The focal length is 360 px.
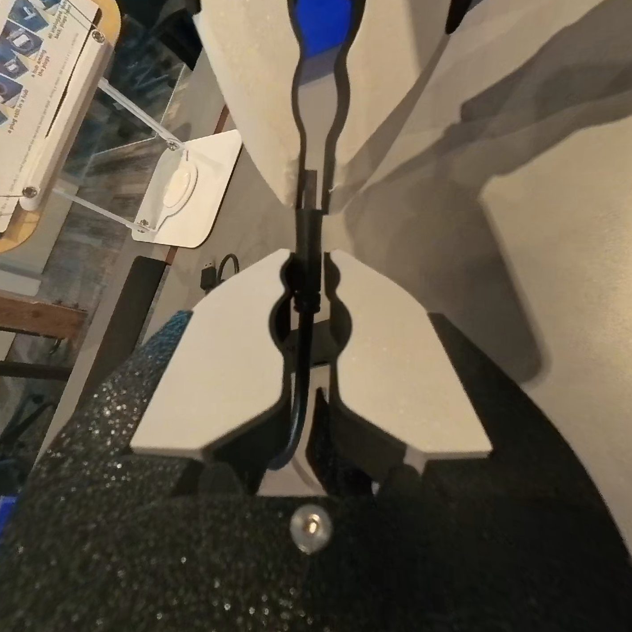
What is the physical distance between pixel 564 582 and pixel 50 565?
0.068 m

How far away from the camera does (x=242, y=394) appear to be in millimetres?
75

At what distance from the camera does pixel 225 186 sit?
1.401 feet

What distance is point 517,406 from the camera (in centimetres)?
7.5

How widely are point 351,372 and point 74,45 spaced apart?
499mm

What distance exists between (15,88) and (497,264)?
0.481 m

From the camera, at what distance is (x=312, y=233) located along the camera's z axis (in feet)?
0.377

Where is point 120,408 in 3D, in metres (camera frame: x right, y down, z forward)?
(-0.038, 0.017, 0.071)

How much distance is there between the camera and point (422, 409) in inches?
2.90

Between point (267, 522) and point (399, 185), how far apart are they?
0.902 ft

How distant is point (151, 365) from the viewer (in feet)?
0.263

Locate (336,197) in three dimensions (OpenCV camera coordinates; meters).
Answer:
(0.006, -0.038, 0.107)

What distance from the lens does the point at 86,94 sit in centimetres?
36.9

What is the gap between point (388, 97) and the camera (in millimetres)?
90

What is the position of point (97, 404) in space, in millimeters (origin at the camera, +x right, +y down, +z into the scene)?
(-43, 17, 72)

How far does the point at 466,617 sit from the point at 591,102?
279mm

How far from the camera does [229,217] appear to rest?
41.2 centimetres
